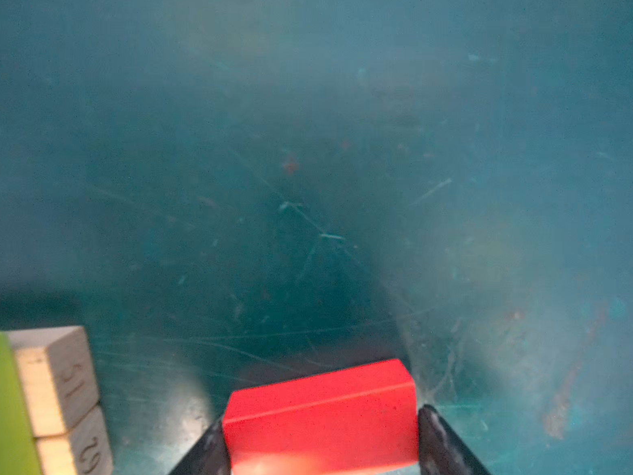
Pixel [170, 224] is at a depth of 85 mm.
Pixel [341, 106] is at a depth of 84 mm.
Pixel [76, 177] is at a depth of 82 mm.
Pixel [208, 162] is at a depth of 83 mm.
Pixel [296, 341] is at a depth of 92 mm.
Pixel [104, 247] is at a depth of 84 mm.
